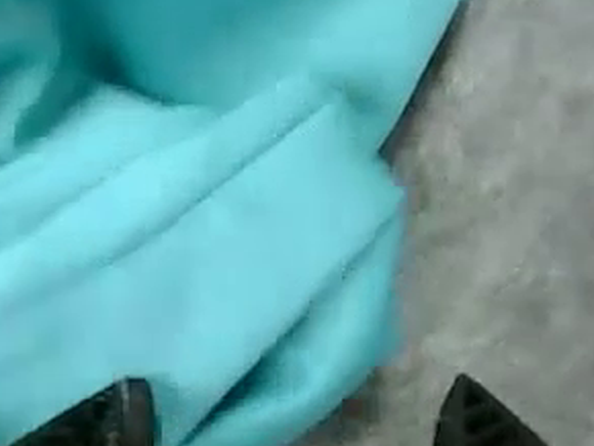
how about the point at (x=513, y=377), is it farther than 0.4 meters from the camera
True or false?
False.
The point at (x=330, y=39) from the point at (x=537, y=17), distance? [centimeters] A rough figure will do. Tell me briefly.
Going straight from the point at (x=330, y=39) to the point at (x=537, y=17) covers 4 centimeters.
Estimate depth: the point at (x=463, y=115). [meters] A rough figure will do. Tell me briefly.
The point at (x=463, y=115) has a depth from the camera of 0.17 meters.
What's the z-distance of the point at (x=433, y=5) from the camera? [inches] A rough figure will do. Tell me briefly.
The distance between the lens and the point at (x=433, y=5) is 7 inches.
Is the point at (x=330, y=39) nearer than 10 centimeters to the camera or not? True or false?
False.
